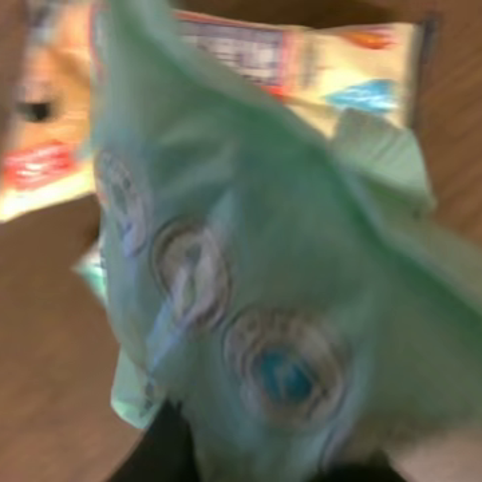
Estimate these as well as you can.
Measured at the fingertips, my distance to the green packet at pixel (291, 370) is 26 mm.
